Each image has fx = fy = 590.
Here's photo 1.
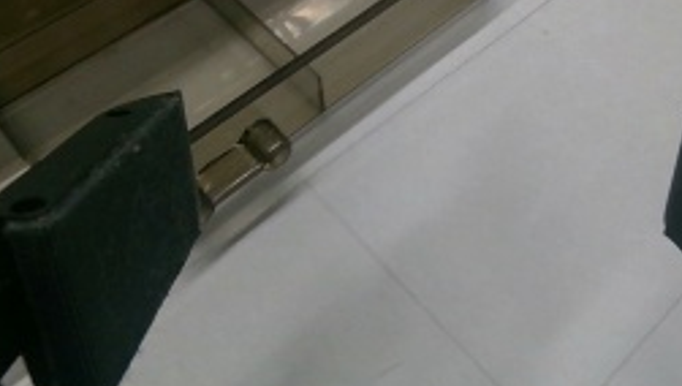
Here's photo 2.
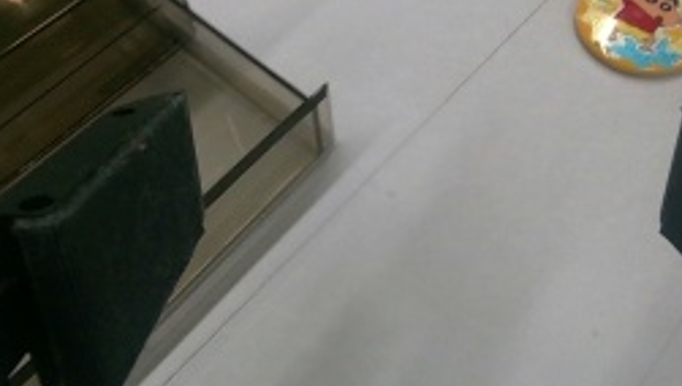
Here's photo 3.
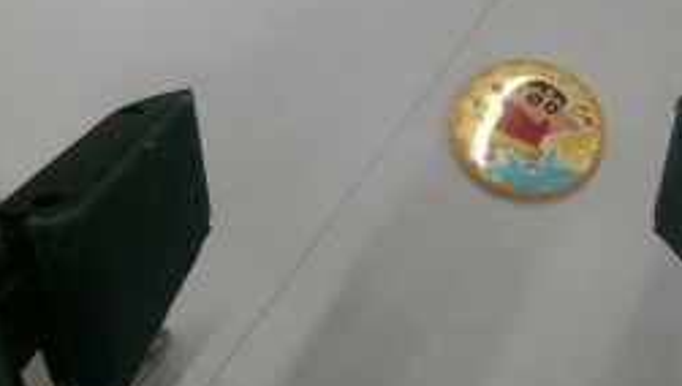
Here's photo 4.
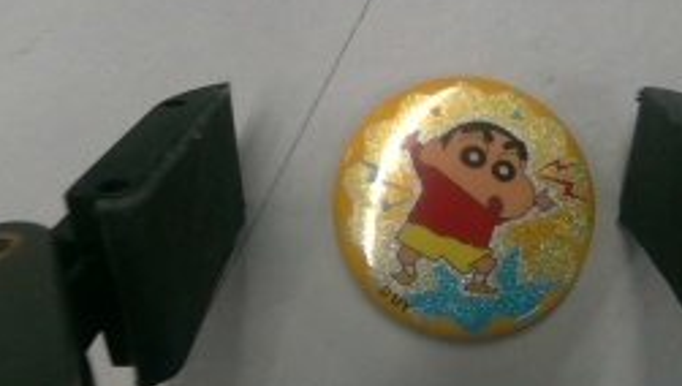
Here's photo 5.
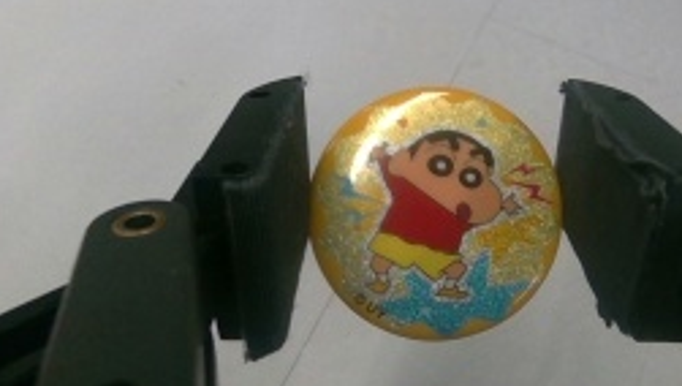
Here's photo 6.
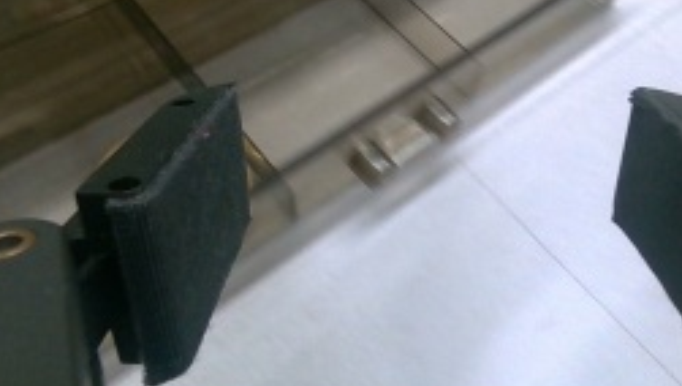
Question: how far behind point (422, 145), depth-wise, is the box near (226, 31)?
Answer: 0.040 m

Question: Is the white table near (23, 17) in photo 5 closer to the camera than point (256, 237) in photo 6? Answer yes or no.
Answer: no

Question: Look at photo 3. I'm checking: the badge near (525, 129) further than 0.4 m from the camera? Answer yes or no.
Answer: no

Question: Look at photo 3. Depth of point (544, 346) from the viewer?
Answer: 0.146 m

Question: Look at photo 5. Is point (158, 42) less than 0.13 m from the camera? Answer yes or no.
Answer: no

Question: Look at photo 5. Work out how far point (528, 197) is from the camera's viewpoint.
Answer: 0.089 m

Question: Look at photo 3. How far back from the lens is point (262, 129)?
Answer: 0.180 m

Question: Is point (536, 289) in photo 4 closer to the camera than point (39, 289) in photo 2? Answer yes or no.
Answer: no

